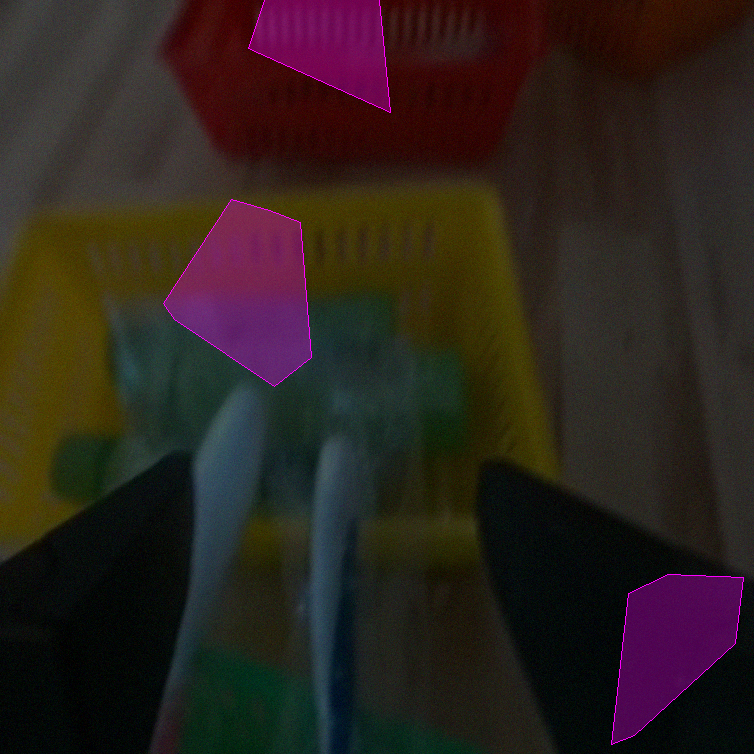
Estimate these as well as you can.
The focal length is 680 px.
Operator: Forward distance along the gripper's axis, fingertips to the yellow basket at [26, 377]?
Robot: ~4 inches
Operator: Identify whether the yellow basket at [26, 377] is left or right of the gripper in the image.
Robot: left
